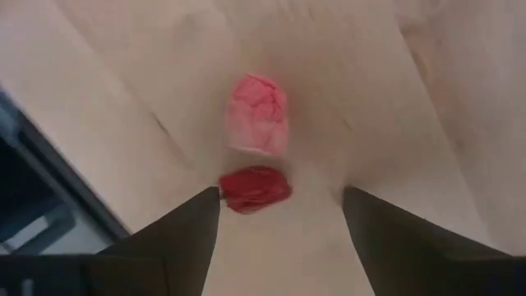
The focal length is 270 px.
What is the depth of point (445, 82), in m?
0.086
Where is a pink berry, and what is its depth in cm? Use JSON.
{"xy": [256, 123], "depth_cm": 9.4}
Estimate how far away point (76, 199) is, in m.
0.137
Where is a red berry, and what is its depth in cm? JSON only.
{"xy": [256, 188], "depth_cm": 10.9}
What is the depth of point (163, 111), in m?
0.108
